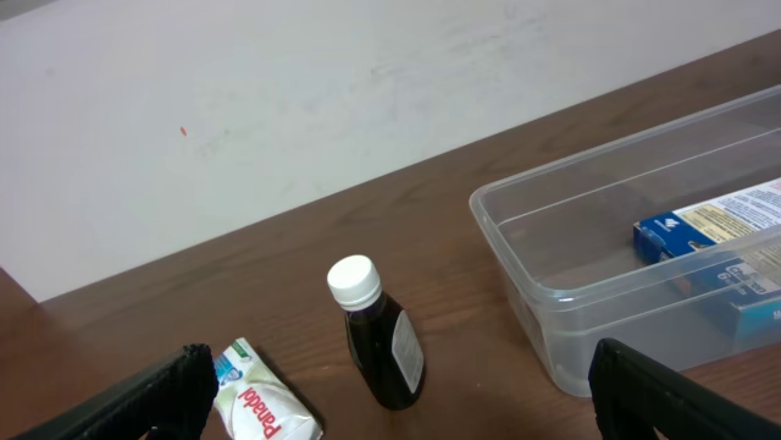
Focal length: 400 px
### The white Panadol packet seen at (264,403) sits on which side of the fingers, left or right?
left

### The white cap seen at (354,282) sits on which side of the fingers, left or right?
left

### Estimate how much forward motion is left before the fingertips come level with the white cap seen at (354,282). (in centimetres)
12.3 centimetres

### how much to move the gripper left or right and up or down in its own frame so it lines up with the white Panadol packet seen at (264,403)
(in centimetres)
left 9.1 centimetres / down 16.7 centimetres

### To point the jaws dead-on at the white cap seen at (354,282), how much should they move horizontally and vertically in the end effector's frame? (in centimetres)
left 2.2 centimetres / down 6.4 centimetres

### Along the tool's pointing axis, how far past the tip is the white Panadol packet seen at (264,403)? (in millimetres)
123 millimetres

